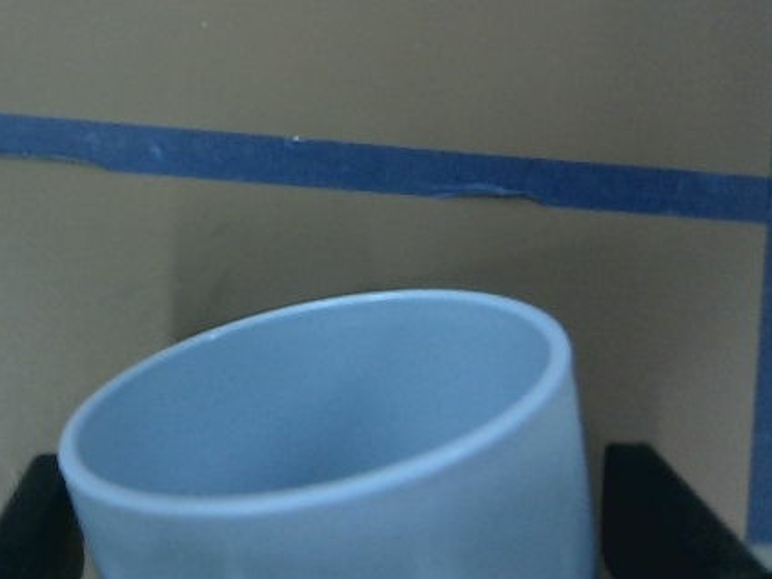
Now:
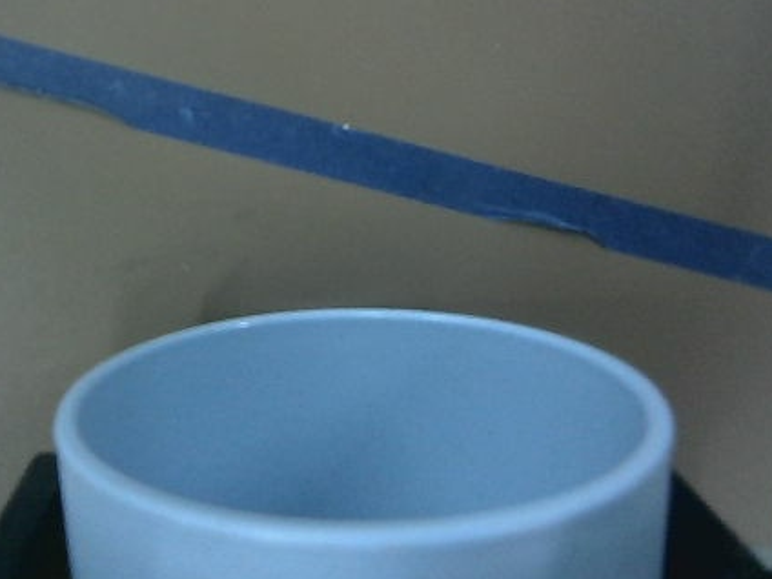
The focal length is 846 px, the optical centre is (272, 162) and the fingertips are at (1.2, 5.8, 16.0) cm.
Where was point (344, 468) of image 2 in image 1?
[344, 437]
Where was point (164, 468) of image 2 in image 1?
[177, 469]
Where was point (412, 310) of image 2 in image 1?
[375, 292]
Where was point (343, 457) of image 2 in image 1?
[340, 429]
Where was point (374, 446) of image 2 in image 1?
[365, 416]
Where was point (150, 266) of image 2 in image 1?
[147, 290]
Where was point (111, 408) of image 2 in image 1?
[113, 428]
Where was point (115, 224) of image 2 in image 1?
[111, 258]
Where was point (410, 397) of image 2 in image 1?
[391, 365]
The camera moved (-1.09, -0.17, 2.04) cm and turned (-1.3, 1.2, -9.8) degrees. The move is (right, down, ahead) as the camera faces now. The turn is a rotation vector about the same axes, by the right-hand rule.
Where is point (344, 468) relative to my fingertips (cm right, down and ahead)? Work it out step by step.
Same point in image 1: (344, 437)
Lens distortion: small
With the camera's turn undone = (344, 437) rotated by (1.3, -1.2, 9.8) degrees = (280, 422)
Parallax in x = 280 - 344 = -64 px
Pixels from centre = 280 - 272 = 8 px
Depth = (focal length × move right - pixels from centre × move ahead) / parallax = (846 × (-1.09) - 8 × 2.04) / (-64) = (-922.14 - 16.32) / (-64) = -938.46 / (-64) = 14.7 cm
Right of the camera = (x - centre x) × depth / focal length = (344 - 272) × 14.7 / 846 = 1.3 cm
Down from the camera = (y - centre y) × depth / focal length = (468 - 162) × 14.7 / 846 = 5.3 cm
From the fingertips = (right, down, depth) - fingertips = (1.3, 5.3, 14.7) - (1.2, 5.8, 16.0) = (0.1, -0.5, -1.3) cm
If I closed now, would that point be between the fingertips? yes
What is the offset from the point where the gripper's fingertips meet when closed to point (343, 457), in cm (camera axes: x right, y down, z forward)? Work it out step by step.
Same point in image 1: (340, 429)
Lens distortion: small
With the camera's turn undone = (340, 429) rotated by (1.3, -1.2, 9.8) degrees = (277, 414)
Parallax in x = 277 - 343 = -66 px
Pixels from centre = 277 - 272 = 5 px
Depth = (focal length × move right - pixels from centre × move ahead) / parallax = (846 × (-1.09) - 5 × 2.04) / (-66) = (-922.14 - 10.2) / (-66) = -932.34 / (-66) = 14.1 cm
Right of the camera = (x - centre x) × depth / focal length = (343 - 272) × 14.1 / 846 = 1.2 cm
Down from the camera = (y - centre y) × depth / focal length = (457 - 162) × 14.1 / 846 = 4.9 cm
From the fingertips = (right, down, depth) - fingertips = (1.2, 4.9, 14.1) - (1.2, 5.8, 16.0) = (0.0, -0.9, -1.9) cm
If I closed now, would that point be between the fingertips? maybe
